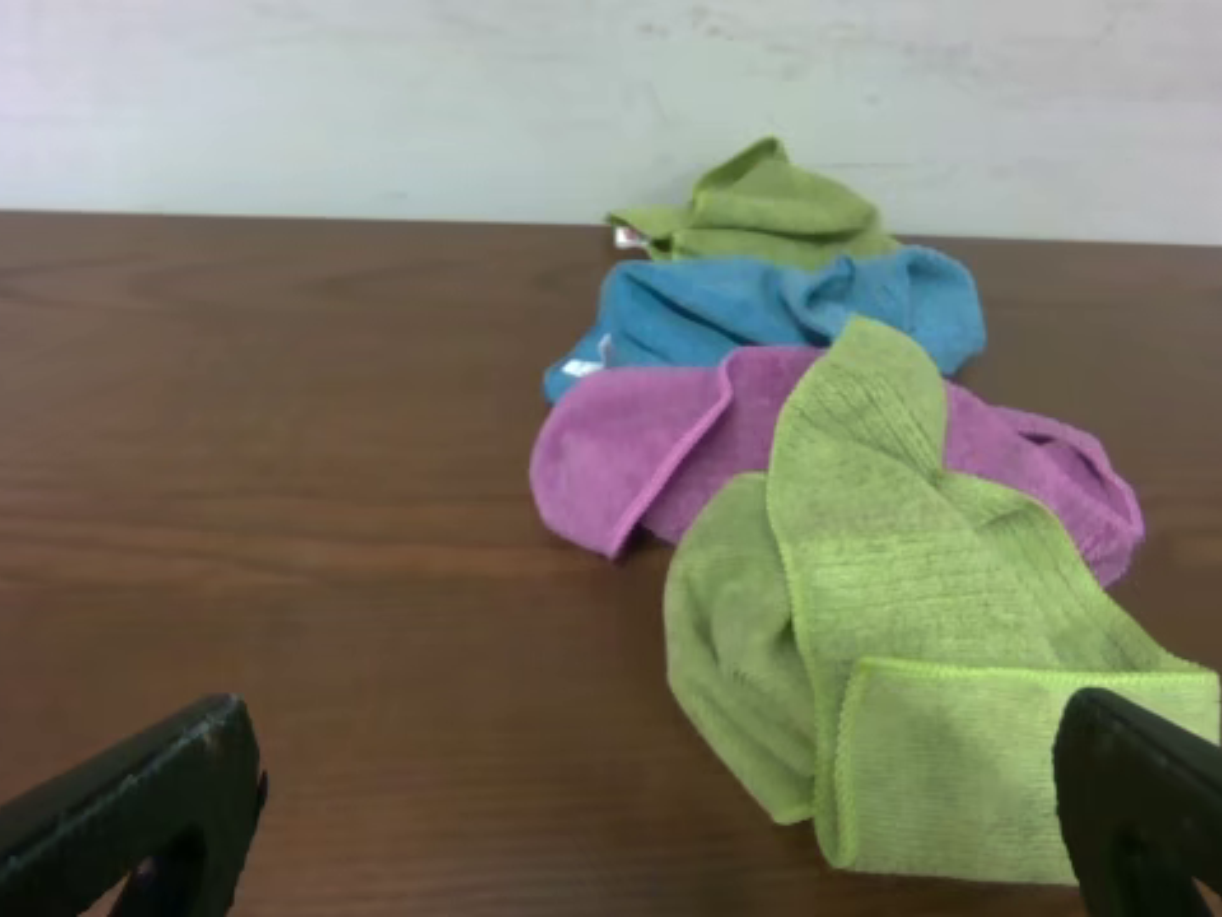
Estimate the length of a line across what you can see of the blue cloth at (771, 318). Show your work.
Real span ≈ 21.1 cm
Opposite edges: (590, 331), (978, 304)
Span in pixels = sqrt((978 - 590)^2 + (331 - 304)^2) = 389 px
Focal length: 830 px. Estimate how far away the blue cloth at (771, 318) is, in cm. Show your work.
Distance from the camera = focal length * real span / span in pixels = 830 * 21.1 / 389 = 45.0 cm
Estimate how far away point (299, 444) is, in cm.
38.0
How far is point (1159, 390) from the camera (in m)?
0.471
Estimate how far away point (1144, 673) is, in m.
0.258
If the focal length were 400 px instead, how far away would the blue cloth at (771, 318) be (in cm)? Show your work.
Distance from the camera = focal length * real span / span in pixels = 400 * 21.1 / 389 = 21.7 cm
